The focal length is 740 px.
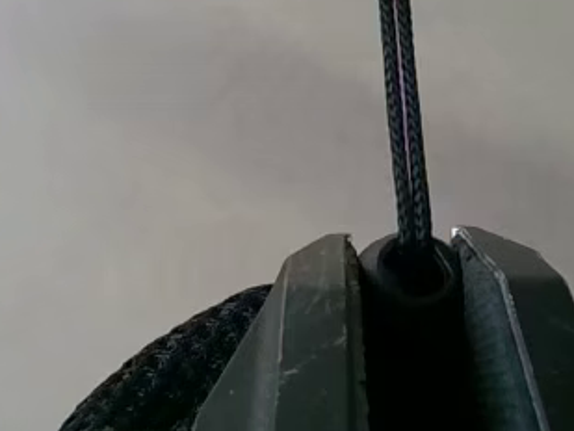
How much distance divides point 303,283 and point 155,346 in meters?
0.033

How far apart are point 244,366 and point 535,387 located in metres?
0.027

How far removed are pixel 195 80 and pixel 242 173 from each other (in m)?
0.041

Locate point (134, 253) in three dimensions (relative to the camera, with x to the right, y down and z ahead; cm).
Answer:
(-3.7, 0.9, 18.3)

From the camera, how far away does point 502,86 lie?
0.875 feet

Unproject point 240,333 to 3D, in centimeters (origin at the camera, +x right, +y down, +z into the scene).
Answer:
(-0.6, 1.6, 10.0)

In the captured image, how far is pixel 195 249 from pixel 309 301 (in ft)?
0.373

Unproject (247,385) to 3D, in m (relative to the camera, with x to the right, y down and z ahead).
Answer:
(-0.004, 0.016, 0.068)

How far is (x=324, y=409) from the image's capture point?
0.203 feet

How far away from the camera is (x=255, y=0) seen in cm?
26.8

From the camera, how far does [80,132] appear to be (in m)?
0.206

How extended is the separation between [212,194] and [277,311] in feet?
0.413

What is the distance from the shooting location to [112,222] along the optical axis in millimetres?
187

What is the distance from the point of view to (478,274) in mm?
79

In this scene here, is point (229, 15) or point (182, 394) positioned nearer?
point (182, 394)

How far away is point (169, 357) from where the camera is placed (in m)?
0.100

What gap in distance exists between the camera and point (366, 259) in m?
0.089

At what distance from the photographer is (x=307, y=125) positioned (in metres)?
0.228

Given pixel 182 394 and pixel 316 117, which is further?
pixel 316 117
